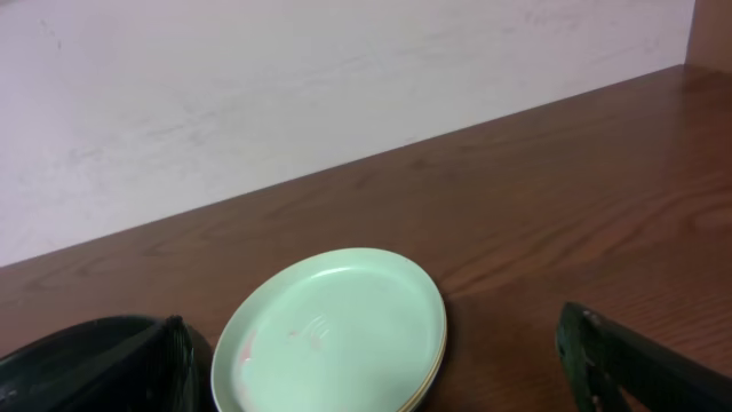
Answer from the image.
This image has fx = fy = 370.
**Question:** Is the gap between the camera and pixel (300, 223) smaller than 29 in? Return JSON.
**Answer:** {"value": true}

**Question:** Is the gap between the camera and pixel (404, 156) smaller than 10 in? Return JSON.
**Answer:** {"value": false}

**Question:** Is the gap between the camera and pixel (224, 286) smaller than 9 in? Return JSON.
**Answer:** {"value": false}

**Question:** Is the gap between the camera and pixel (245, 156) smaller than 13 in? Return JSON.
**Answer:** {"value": false}

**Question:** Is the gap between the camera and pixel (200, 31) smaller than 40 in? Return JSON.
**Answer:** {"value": true}

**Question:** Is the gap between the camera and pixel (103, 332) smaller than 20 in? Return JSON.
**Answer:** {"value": true}

